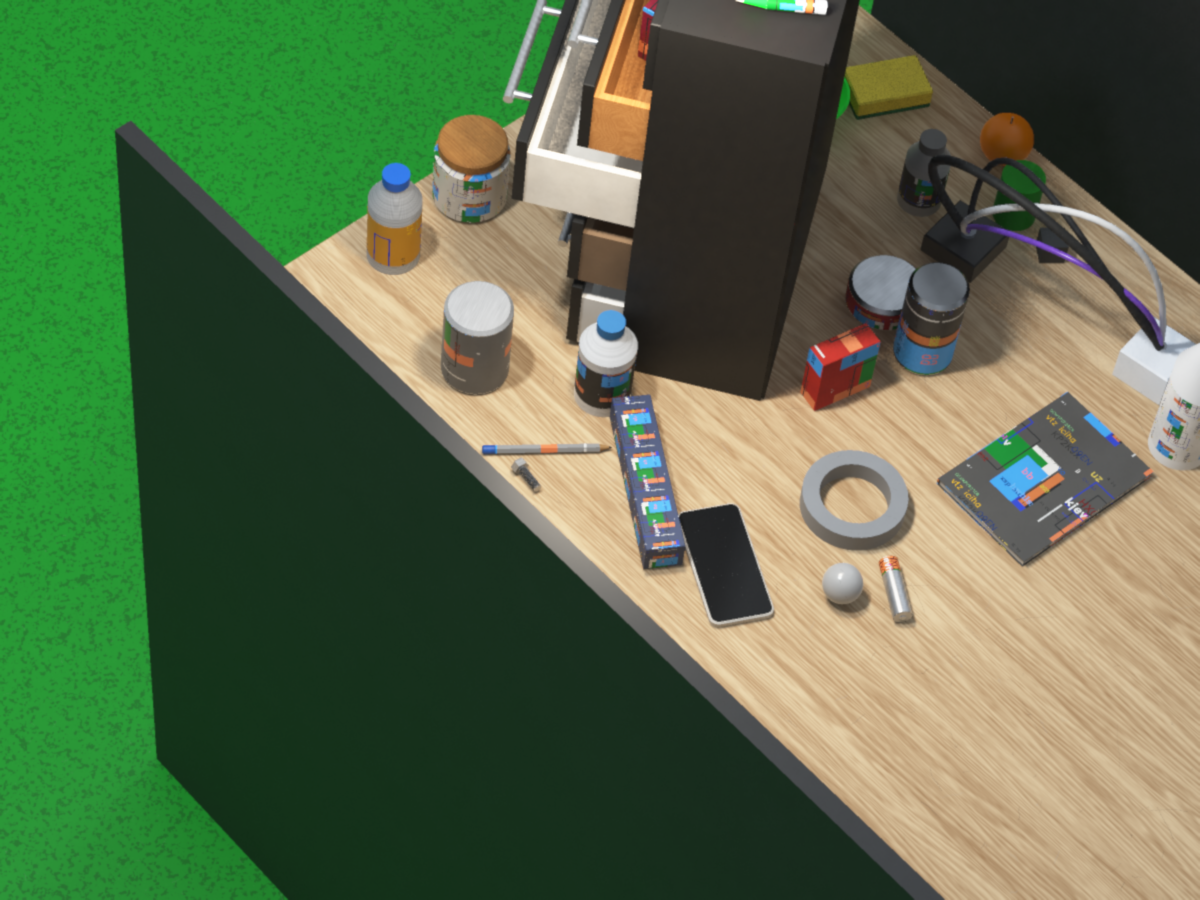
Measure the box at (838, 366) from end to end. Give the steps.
Physical size: about 9.0 cm
Opposite edges: (802, 383), (878, 349)
Size in the image = sqrt((878 - 802)^2 + (383 - 349)^2) = 83 px
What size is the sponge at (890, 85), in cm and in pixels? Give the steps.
Physical size: about 9.4 cm
Opposite edges: (850, 93), (927, 79)
Size in the image = sqrt((927 - 850)^2 + (93 - 79)^2) = 78 px
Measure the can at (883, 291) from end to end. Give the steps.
Physical size: about 6.3 cm
Opposite edges: (848, 281), (903, 298)
Size in the image = sqrt((903 - 848)^2 + (298 - 281)^2) = 58 px
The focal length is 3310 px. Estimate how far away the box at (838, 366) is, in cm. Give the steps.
Distance = focal length * physical size / size in the image = 3310 * 9.0 / 83 = 358.9 cm
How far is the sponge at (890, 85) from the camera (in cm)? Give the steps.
Distance = focal length * physical size / size in the image = 3310 * 9.4 / 78 = 398.9 cm
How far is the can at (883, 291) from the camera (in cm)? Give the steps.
Distance = focal length * physical size / size in the image = 3310 * 6.3 / 58 = 359.5 cm
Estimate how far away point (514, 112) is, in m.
4.935
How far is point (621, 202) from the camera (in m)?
3.394
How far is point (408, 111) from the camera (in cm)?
492.0
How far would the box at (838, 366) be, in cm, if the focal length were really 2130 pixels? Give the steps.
Distance = focal length * physical size / size in the image = 2130 * 9.0 / 83 = 231.0 cm
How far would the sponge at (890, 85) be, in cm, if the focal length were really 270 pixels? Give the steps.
Distance = focal length * physical size / size in the image = 270 * 9.4 / 78 = 32.5 cm
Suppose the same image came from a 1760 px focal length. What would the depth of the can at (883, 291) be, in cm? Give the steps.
Distance = focal length * physical size / size in the image = 1760 * 6.3 / 58 = 191.2 cm
